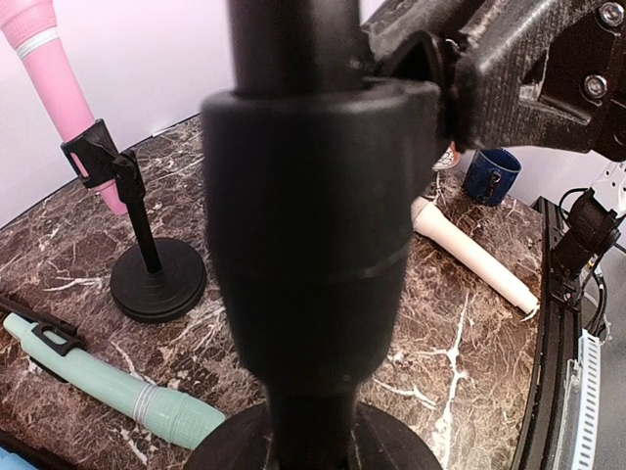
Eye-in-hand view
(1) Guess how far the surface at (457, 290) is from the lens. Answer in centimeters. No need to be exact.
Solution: 40 centimeters
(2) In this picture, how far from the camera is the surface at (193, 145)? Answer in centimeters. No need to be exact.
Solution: 56 centimeters
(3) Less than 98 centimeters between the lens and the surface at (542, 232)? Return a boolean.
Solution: true
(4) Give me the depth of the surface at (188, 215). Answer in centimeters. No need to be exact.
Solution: 43 centimeters
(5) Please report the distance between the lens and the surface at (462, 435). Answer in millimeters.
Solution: 265 millimeters
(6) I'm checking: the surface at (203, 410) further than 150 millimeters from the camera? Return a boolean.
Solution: true
